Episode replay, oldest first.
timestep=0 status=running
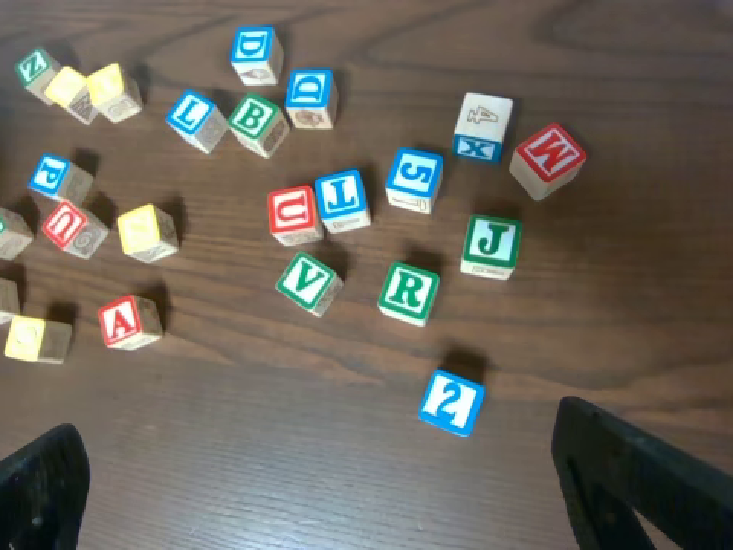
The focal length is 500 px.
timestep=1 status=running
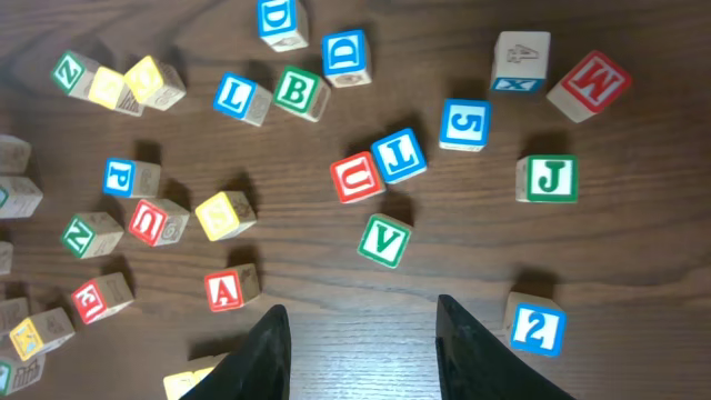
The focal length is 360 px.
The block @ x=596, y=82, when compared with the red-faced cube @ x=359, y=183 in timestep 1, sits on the right.
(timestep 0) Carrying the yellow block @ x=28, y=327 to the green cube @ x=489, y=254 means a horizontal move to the right in the frame.
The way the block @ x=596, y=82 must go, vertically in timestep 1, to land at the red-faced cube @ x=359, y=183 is down.
